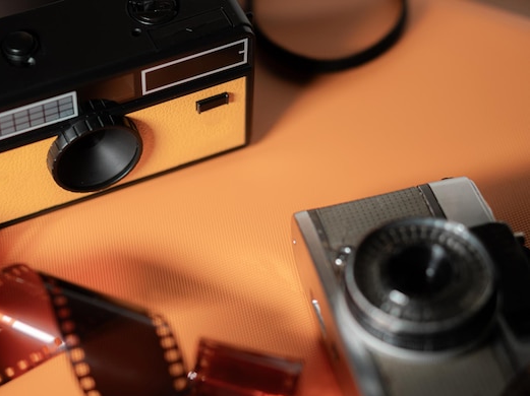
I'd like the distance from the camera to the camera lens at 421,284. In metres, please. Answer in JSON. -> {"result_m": 0.495}
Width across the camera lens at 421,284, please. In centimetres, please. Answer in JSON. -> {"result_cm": 4.8}
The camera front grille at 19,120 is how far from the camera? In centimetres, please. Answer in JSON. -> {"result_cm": 54.1}
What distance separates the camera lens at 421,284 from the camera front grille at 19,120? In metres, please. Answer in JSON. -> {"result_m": 0.152}
